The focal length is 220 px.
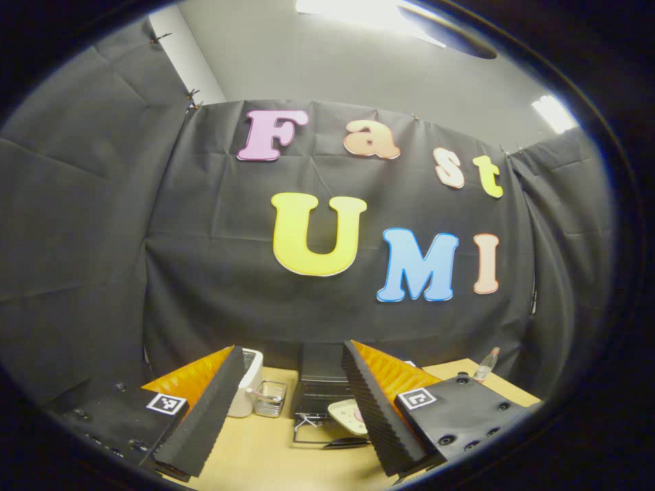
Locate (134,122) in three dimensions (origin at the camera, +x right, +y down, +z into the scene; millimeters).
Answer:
(-684, -553, 439)

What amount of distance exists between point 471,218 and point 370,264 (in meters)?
0.60

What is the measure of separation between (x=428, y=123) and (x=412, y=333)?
3.849 feet

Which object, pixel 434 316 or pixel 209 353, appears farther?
pixel 434 316

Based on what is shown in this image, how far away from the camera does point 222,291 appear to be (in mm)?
725

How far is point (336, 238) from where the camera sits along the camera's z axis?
2.661 feet

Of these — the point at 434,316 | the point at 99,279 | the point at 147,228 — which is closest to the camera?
the point at 99,279

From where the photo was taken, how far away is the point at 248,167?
31.43 inches

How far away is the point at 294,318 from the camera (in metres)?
0.76

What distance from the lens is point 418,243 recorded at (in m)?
0.85

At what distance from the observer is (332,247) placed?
80.9cm

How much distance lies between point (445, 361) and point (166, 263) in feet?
4.43

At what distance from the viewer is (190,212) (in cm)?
72.4

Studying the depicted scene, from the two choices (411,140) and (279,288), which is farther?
(411,140)

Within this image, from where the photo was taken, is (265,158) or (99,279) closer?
(99,279)

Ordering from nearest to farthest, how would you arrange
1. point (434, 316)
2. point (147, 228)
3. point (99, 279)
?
point (99, 279) → point (147, 228) → point (434, 316)

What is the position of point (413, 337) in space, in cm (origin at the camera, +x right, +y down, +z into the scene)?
(38.4, 42.8, 80.1)

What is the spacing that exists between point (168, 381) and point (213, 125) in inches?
44.43

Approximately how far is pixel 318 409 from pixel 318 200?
2.639 ft

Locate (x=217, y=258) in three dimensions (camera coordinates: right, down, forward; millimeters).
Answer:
(-404, 53, 730)

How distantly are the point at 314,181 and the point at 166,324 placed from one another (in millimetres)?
895

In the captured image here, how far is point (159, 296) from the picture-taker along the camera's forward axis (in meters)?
0.64

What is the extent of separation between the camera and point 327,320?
774mm
